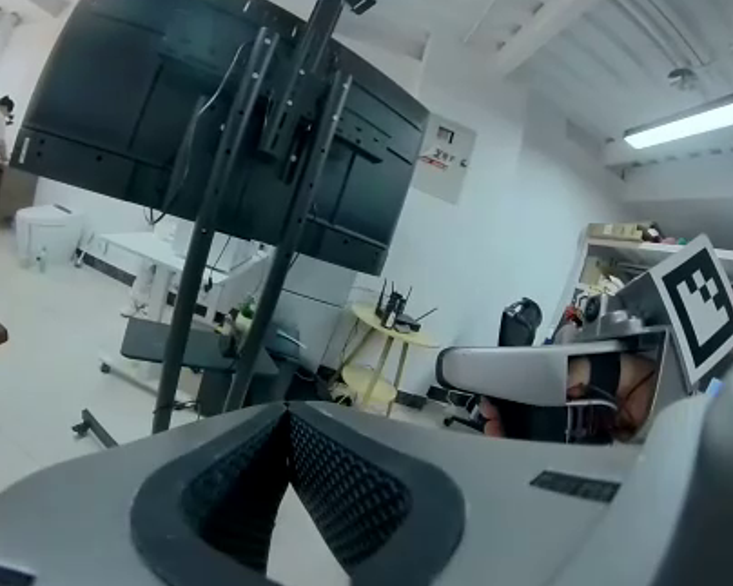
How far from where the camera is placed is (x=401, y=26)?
1816 millimetres

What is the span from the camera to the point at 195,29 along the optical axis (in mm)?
361

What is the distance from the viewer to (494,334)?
250.9cm

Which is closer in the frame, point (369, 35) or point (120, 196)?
point (120, 196)

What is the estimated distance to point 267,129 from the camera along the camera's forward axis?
0.553 meters

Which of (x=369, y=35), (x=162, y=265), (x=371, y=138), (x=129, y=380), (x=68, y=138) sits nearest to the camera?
(x=68, y=138)

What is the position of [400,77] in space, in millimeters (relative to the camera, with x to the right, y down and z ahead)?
(378, -1776, 1939)

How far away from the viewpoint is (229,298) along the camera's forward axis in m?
2.053

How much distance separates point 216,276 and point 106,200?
200.8cm

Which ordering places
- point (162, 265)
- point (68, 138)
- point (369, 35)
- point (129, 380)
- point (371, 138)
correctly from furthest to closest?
point (369, 35), point (129, 380), point (162, 265), point (371, 138), point (68, 138)

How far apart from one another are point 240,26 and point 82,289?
91.27 inches

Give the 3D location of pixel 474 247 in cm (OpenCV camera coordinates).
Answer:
(88.4, -35.1, 223.2)

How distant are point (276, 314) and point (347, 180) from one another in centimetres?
104.0

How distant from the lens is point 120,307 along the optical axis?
158.9cm

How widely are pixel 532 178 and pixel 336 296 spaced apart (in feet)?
6.618

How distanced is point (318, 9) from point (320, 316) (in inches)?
59.08

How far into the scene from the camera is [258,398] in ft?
4.358

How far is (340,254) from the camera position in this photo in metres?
0.899

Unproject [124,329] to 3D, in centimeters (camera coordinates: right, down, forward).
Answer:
(-163.2, 30.5, 141.9)

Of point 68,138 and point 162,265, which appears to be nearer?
point 68,138

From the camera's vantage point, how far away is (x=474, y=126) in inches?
79.27

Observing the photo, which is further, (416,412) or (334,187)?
(416,412)

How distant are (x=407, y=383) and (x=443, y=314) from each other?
657mm
